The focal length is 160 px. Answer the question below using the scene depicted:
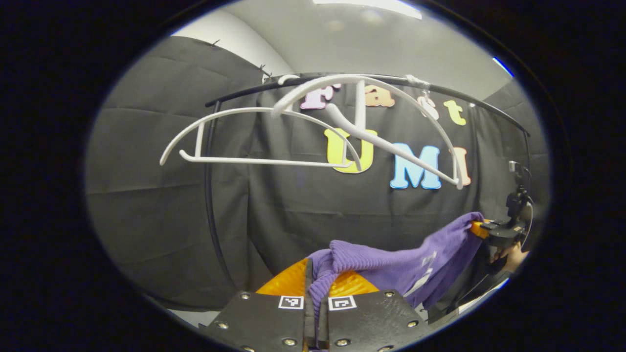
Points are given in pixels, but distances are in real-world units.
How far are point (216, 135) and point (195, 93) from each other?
11.90 inches

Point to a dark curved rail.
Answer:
(483, 104)

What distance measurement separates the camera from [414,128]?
0.768m

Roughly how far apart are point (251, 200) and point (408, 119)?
44.71 inches

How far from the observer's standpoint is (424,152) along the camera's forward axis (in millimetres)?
736

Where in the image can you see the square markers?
[291,302]

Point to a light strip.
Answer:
[383,4]

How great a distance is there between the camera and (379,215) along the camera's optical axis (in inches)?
29.50

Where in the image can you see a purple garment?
(391, 269)

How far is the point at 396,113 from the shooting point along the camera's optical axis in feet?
2.615

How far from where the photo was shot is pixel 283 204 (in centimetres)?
86.1

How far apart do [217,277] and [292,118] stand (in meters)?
1.227

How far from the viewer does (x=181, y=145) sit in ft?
1.683

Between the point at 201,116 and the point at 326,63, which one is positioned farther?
the point at 326,63

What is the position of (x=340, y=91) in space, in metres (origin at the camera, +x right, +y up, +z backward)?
(0.182, 0.632, -0.857)

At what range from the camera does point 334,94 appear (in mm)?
862

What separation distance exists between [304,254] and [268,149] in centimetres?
74.1

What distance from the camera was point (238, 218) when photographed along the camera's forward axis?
0.851 metres

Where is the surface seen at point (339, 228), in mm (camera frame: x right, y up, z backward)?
(146, -309, -790)

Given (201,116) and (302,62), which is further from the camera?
(302,62)
